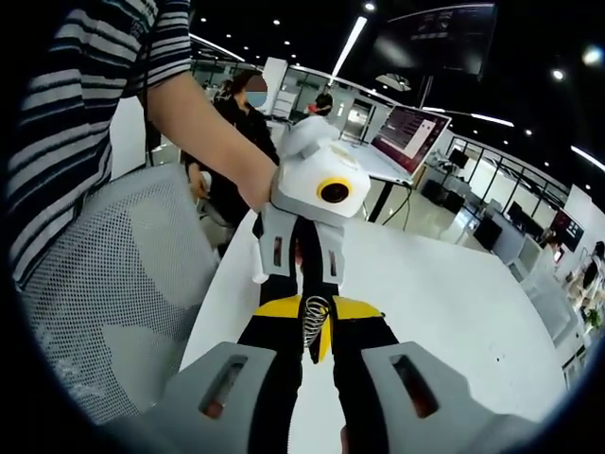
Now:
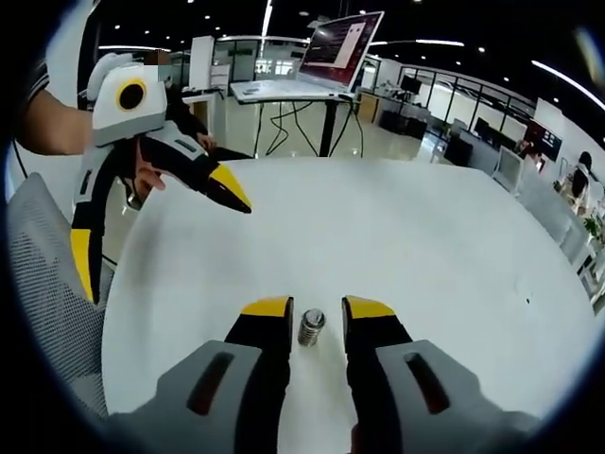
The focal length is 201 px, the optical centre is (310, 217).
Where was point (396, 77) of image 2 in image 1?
[446, 146]
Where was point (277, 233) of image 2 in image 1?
[347, 276]
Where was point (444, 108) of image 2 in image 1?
[485, 186]
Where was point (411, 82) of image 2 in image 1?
[459, 156]
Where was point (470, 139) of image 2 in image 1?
[501, 222]
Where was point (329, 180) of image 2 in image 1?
[380, 247]
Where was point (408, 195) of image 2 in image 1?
[431, 270]
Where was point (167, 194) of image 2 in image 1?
hidden
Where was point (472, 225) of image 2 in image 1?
[472, 301]
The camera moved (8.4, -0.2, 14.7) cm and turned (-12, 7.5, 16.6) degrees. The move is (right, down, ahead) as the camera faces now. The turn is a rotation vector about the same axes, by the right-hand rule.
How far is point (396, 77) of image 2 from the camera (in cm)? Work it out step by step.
Match in image 1: (446, 146)
Lens distortion: too large to triangulate
Depth ≈ 420.8 cm
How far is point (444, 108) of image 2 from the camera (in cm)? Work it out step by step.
Match in image 1: (485, 186)
Lens distortion: too large to triangulate
Depth ≈ 367.9 cm
